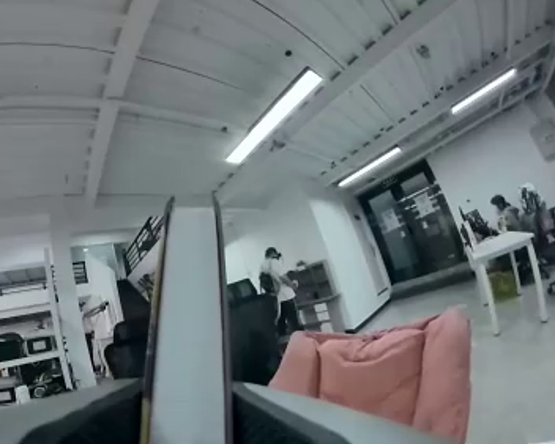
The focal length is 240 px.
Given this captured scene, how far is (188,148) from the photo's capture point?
249.9cm

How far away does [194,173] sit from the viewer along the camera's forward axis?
298.3 centimetres

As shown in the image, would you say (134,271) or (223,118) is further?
(134,271)

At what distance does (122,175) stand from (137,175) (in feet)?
0.635

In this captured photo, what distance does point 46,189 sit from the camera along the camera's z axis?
5.856ft

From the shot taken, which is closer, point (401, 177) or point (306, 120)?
point (306, 120)

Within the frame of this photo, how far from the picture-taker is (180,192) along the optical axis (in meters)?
3.232

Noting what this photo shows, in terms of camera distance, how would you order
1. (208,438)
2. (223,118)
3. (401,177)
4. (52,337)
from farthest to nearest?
(401,177)
(223,118)
(52,337)
(208,438)

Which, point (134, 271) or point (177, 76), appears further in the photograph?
point (134, 271)

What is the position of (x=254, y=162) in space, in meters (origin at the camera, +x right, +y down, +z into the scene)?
(-0.272, -0.761, 3.116)

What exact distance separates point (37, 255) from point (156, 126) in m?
2.250

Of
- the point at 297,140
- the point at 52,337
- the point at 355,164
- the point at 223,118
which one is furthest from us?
the point at 355,164

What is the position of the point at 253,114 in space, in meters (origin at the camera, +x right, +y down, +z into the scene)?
(-0.206, -1.119, 2.454)

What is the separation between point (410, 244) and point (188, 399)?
17.859 ft

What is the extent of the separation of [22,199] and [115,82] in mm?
1805

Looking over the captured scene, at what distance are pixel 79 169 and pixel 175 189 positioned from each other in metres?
1.376

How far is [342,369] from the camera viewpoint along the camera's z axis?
67.8 centimetres

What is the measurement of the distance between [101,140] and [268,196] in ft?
10.012

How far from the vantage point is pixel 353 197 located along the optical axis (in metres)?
5.378

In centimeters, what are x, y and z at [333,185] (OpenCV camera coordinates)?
(106.5, -70.1, 476.8)

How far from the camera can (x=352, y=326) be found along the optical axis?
11.192 ft

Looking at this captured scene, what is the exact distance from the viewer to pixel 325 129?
327.2 cm

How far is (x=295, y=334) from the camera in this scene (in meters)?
0.890
